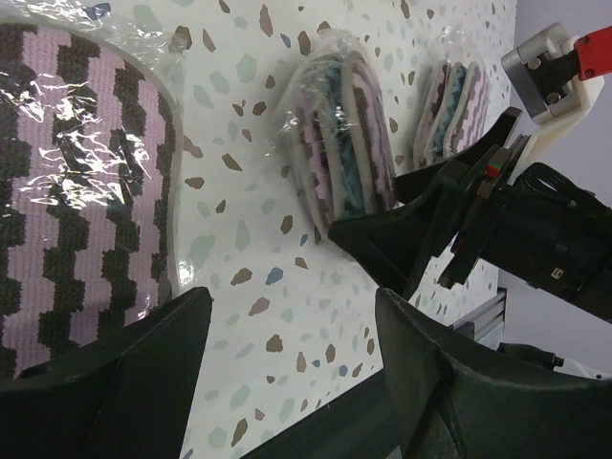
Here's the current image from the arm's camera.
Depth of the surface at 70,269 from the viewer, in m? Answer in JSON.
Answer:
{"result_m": 0.14}
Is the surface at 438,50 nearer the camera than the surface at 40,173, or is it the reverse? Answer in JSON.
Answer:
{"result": "surface at 40,173"}
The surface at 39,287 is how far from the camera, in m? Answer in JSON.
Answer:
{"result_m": 0.13}
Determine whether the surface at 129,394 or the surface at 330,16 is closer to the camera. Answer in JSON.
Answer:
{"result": "surface at 129,394"}
